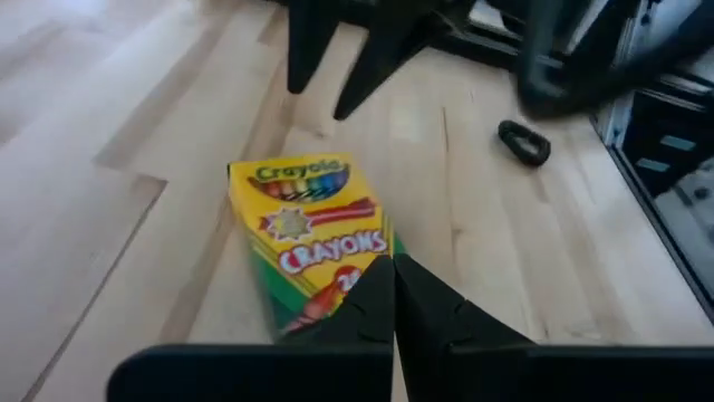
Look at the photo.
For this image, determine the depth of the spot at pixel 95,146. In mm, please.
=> Roughly 211 mm from the viewpoint.
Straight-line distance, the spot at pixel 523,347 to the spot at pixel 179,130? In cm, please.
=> roughly 24.8 cm
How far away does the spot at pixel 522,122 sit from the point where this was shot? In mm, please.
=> It's roughly 353 mm from the lens.
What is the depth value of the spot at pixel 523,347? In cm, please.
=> 3.8 cm from the camera.
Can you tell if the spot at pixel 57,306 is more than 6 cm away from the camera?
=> Yes.
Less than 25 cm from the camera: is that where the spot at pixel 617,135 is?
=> No.
